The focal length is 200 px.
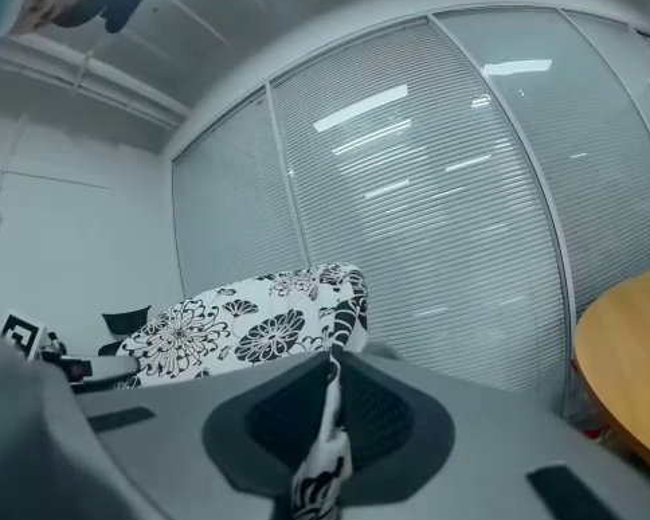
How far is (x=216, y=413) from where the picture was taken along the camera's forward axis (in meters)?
0.05

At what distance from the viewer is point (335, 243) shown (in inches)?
21.31

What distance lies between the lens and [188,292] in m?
0.82

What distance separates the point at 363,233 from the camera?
1.664 ft

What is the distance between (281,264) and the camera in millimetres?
616

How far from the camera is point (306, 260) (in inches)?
22.96

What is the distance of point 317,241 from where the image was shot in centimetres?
55.3

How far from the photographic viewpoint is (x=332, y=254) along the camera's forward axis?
1.812 ft
